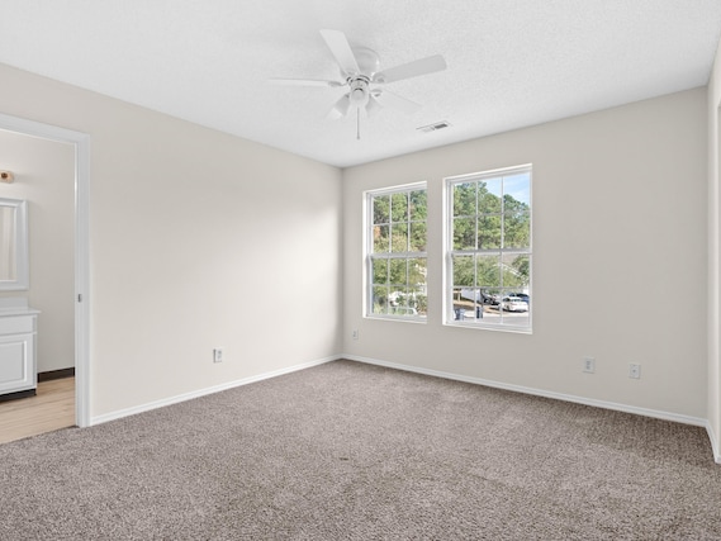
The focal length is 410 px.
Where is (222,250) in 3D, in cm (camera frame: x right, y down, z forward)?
(-139, -20, 416)

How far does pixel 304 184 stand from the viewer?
5.04m

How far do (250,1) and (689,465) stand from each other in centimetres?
367

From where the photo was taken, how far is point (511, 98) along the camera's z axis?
331 cm

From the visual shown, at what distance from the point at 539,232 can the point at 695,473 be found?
219 centimetres

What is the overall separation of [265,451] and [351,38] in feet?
8.74

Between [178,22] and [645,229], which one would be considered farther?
[645,229]

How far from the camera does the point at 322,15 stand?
227 centimetres

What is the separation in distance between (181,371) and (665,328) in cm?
415

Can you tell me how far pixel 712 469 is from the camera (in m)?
2.43

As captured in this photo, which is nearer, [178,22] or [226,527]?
[226,527]

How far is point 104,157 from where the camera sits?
10.9 ft

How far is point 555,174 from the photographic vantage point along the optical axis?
3810 mm

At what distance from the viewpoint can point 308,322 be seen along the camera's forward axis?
201 inches

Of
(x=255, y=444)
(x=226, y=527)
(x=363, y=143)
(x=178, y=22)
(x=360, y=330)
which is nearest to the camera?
(x=226, y=527)

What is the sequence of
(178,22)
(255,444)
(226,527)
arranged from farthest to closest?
(255,444) → (178,22) → (226,527)

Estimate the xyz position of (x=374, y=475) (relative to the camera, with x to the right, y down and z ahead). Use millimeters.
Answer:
(82, 1201, 2411)

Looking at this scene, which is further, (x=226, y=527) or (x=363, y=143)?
(x=363, y=143)

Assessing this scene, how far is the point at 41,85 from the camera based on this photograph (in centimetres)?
300

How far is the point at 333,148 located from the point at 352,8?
98.6 inches

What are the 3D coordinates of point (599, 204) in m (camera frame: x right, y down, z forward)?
(2.08, -0.57, 3.56)

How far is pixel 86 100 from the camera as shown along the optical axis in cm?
322

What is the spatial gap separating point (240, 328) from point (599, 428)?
3.35 metres
